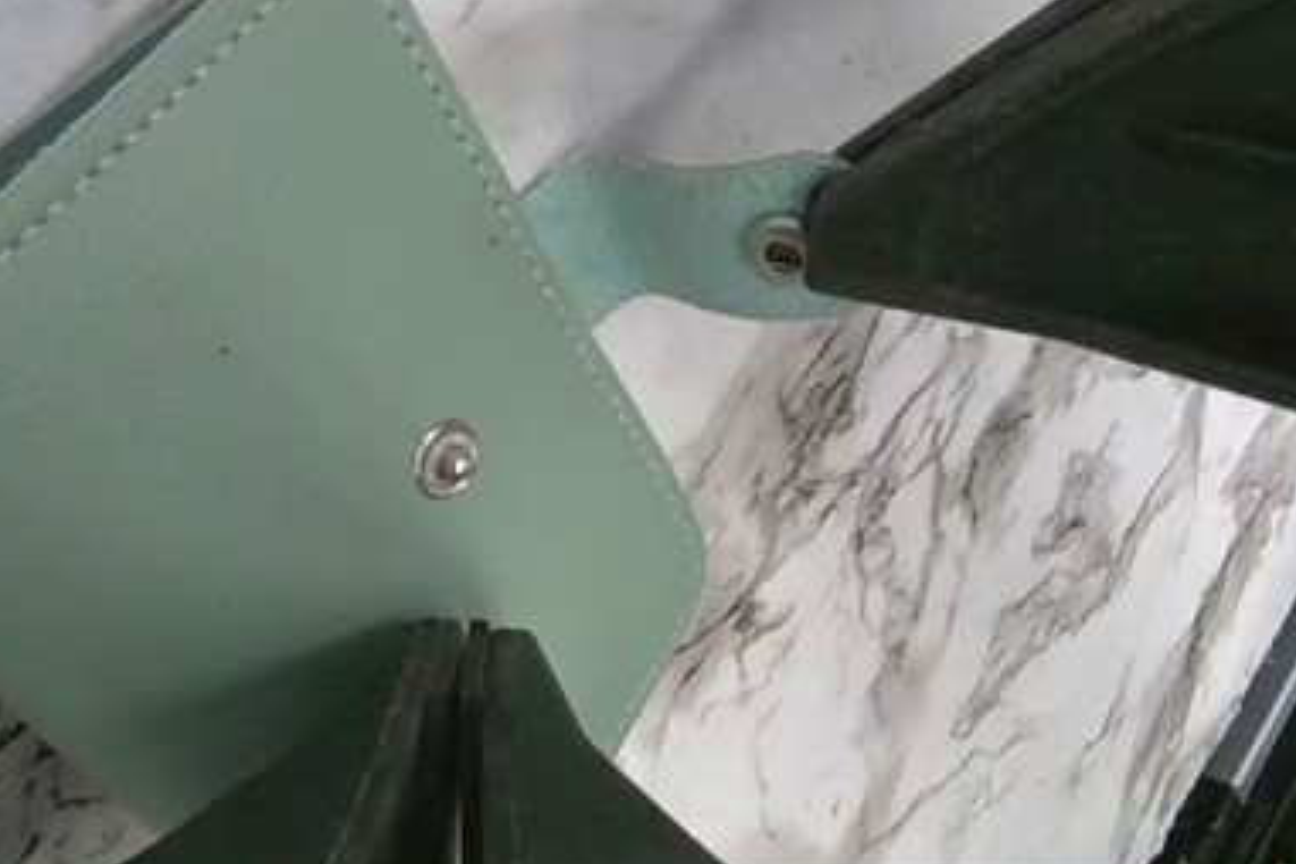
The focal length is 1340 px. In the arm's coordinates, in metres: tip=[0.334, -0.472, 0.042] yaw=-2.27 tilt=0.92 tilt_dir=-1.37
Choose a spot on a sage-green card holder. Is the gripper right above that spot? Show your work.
Sage-green card holder: pixel (175, 409)
Where the gripper would land: (461, 658)
Offset right in the picture ≈ -0.034 m
Offset up in the picture ≈ 0.031 m
Picture right, in the arm's axes = (cos(yaw), sin(yaw)) = (cos(-2.27), sin(-2.27)) = (-0.644, -0.765)
Picture up, in the arm's axes = (-sin(yaw), cos(yaw)) = (0.765, -0.644)
Move = offset right × picture right + offset up × picture up = -0.034 × (-0.644, -0.765) + 0.031 × (0.765, -0.644) = (0.046, 0.006) m
New position = tip + move = (0.334, -0.472) + (0.046, 0.006) = (0.380, -0.466) m
Length of the move = √(0.046² + 0.006²) = 0.046 m
Lined up (within 0.02 m)? 0.046 ≥ 0.02, so no
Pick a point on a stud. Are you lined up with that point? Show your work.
Stud: pixel (447, 464)
Where the gripper would land: (461, 658)
Offset right in the picture ≈ -0.002 m
Offset up in the picture ≈ 0.022 m
Picture right, in the arm's axes = (cos(yaw), sin(yaw)) = (cos(-2.27), sin(-2.27)) = (-0.644, -0.765)
Picture up, in the arm's axes = (-sin(yaw), cos(yaw)) = (0.765, -0.644)
Move = offset right × picture right + offset up × picture up = -0.002 × (-0.644, -0.765) + 0.022 × (0.765, -0.644) = (0.018, -0.013) m
New position = tip + move = (0.334, -0.472) + (0.018, -0.013) = (0.352, -0.485) m
Length of the move = √(0.018² + (-0.013)²) = 0.022 m
Lined up (within 0.02 m)? 0.022 ≥ 0.02, so no
